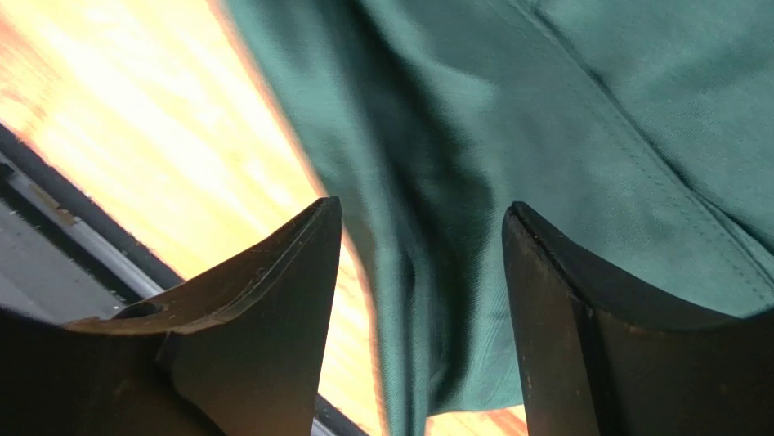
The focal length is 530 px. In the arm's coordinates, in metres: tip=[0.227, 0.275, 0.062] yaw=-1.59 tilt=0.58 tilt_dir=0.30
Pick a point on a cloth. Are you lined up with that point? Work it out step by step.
Cloth: pixel (618, 39)
Going straight down, the gripper lands at: (447, 154)
Error right in the picture ≈ 0.055 m
Error up in the picture ≈ 0.042 m
Picture right, in the arm's axes = (cos(yaw), sin(yaw)) = (cos(-1.59), sin(-1.59)) = (-0.019, -1.000)
Picture up, in the arm's axes = (-sin(yaw), cos(yaw)) = (1.000, -0.019)
Move = error right * picture right + error up * picture up = 0.055 * (-0.019, -1.000) + 0.042 * (1.000, -0.019) = (0.041, -0.056) m
Target = tip + move = (0.227, 0.275) + (0.041, -0.056) = (0.268, 0.219) m
Length of the move = sqrt(0.041^2 + (-0.056)^2) = 0.069 m
Lined up (within 0.02 m)? 0.069 >= 0.02, so no
